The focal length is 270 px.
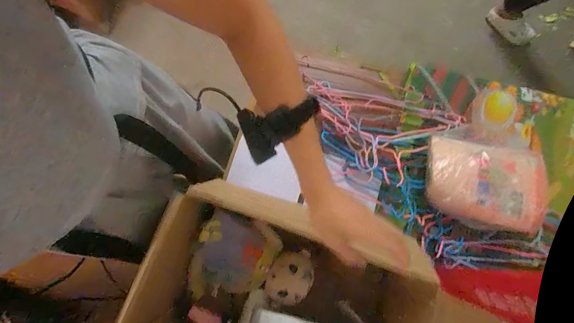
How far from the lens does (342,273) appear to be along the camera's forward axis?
56.7 centimetres

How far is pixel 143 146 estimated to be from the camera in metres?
0.393

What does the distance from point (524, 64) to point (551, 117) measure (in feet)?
3.795

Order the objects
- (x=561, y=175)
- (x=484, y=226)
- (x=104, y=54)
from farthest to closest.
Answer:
1. (x=561, y=175)
2. (x=484, y=226)
3. (x=104, y=54)

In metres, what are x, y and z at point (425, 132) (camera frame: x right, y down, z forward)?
(0.350, -0.074, 0.683)

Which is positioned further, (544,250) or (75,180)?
(544,250)

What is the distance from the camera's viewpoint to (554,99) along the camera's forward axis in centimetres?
70.8

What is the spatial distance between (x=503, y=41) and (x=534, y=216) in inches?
47.08

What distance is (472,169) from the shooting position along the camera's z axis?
2.041ft

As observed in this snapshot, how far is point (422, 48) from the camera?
1.656m

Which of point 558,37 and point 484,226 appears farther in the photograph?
point 558,37

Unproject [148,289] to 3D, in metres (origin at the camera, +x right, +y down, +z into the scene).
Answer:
(-0.247, 0.229, 0.484)

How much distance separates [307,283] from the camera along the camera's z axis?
56.4 cm

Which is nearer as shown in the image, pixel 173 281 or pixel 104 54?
pixel 104 54

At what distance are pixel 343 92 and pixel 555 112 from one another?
21.48 inches

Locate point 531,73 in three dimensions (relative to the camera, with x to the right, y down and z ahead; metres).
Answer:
(1.396, -0.503, 1.545)

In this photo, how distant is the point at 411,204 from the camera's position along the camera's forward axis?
65.8 centimetres

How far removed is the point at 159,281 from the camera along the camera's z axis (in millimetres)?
498

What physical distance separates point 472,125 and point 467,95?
0.385ft

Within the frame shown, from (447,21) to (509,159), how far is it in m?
1.256

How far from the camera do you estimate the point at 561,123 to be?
699mm

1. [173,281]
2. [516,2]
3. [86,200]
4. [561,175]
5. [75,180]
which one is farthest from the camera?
[516,2]

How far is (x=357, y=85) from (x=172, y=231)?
58.7cm
